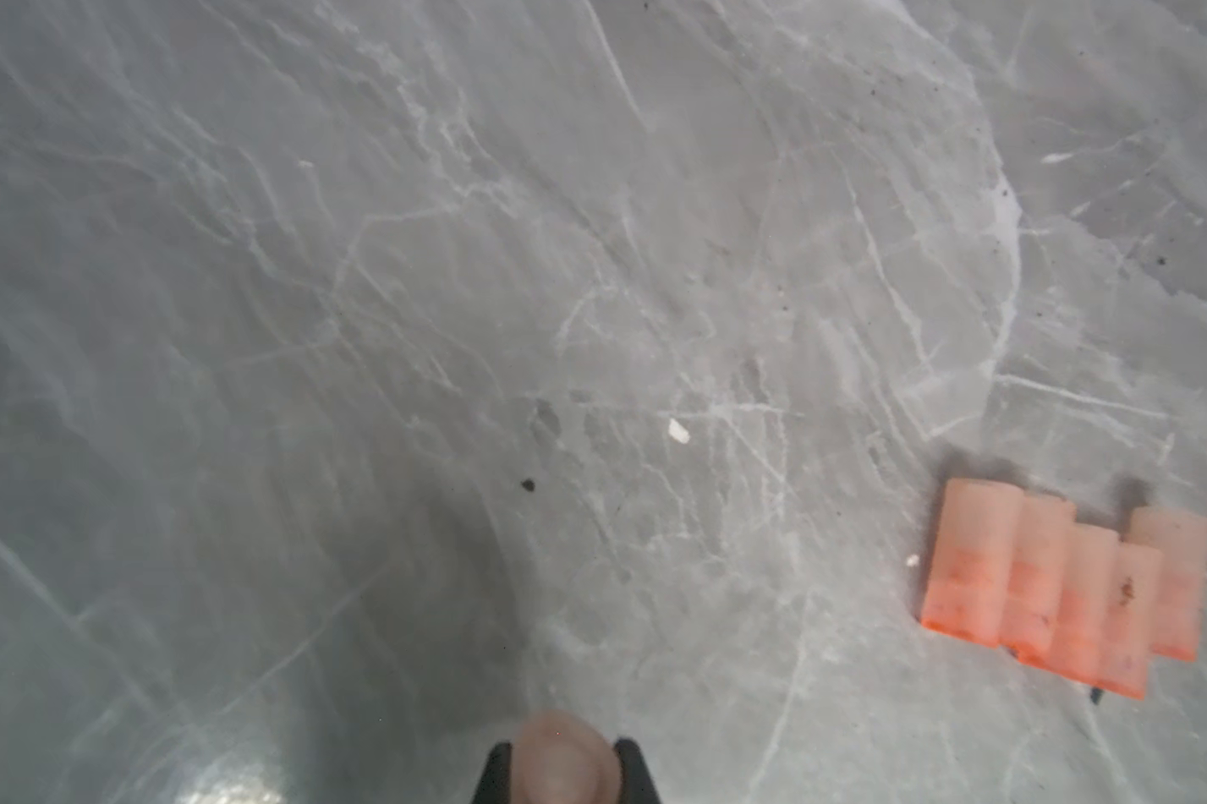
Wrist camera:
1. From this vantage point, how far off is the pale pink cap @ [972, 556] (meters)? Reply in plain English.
Roughly 0.134 metres.
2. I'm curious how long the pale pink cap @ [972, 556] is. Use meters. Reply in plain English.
close to 0.035 metres
